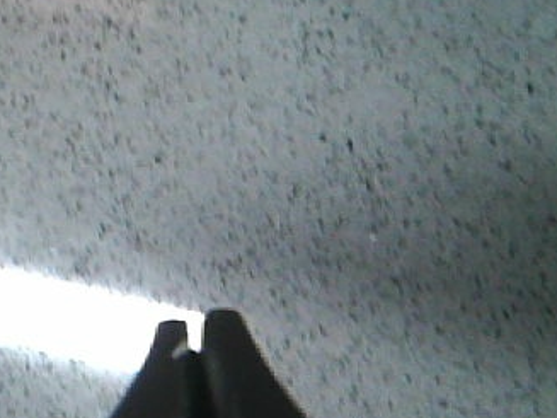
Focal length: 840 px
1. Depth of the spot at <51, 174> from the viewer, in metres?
around 0.28 metres
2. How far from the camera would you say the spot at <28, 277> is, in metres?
around 0.28 metres
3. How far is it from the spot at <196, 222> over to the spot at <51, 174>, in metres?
around 0.05 metres
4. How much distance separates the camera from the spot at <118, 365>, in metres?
around 0.28 metres
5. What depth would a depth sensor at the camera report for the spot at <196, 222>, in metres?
around 0.28 metres
